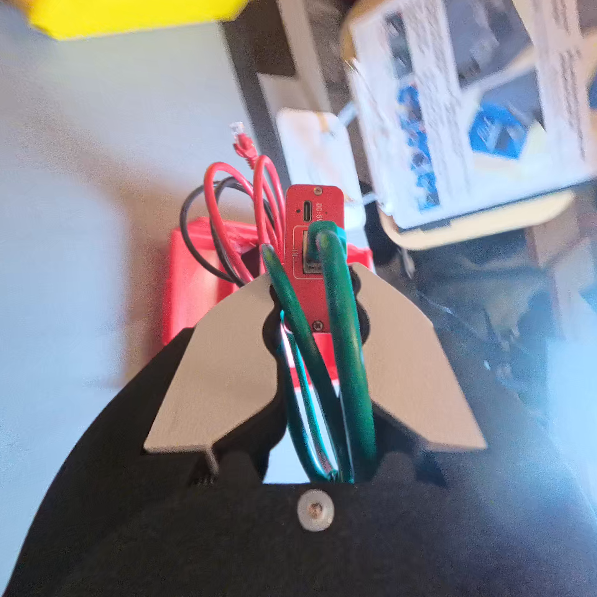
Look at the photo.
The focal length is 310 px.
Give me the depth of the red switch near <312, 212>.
13 centimetres.
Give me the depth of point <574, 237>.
162 centimetres.
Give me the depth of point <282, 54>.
55 centimetres.
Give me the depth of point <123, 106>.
40 centimetres.
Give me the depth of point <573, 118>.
33 centimetres.
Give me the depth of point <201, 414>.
7 centimetres.
